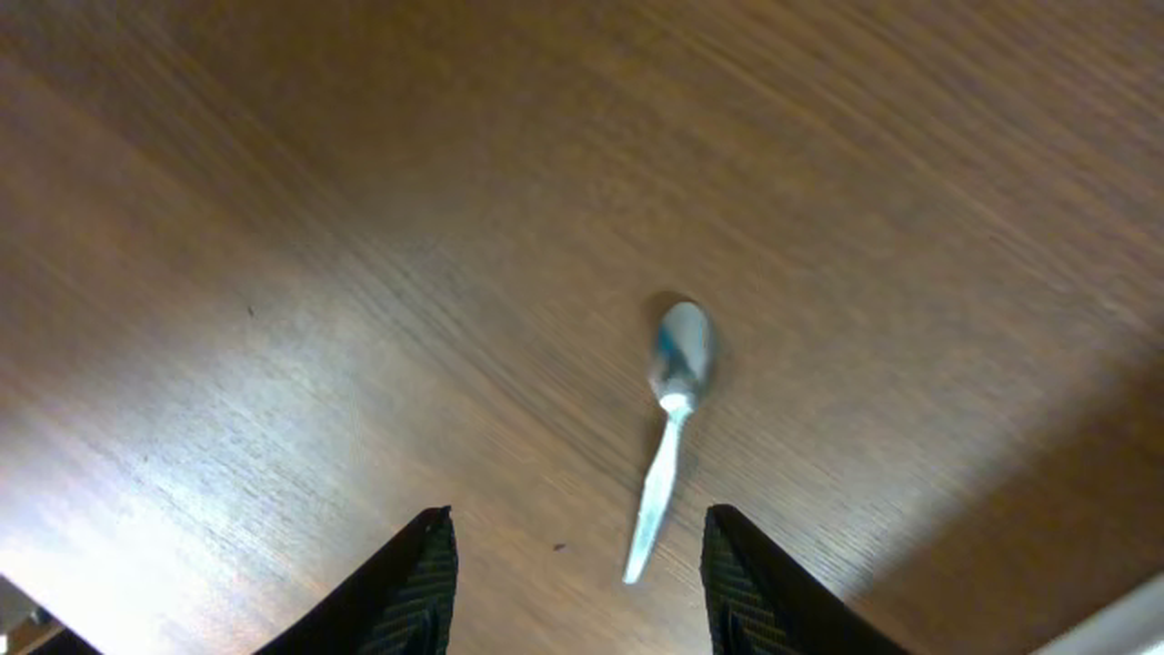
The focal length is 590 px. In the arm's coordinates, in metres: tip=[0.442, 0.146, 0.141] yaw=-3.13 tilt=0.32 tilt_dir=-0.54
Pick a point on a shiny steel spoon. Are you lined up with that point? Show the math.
Shiny steel spoon: at (681, 366)
Where the gripper would land: (685, 311)
Gap right in the picture ~ 0.000 m
Gap up in the picture ~ -0.024 m
Picture right, in the arm's axes = (cos(yaw), sin(yaw)) = (cos(-3.13), sin(-3.13)) = (-1.000, -0.012)
Picture up, in the arm's axes = (-sin(yaw), cos(yaw)) = (0.012, -1.000)
Move = gap right * picture right + gap up * picture up = 0.000 * (-1.000, -0.012) + (-0.024) * (0.012, -1.000) = (0.000, 0.024) m
Goal = tip + move = (0.442, 0.146) + (0.000, 0.024) = (0.442, 0.170) m
Length of the move = sqrt(0.000**2 + 0.024**2) = 0.024 m
Lined up (within 0.02 m)? 0.024 >= 0.02, so no
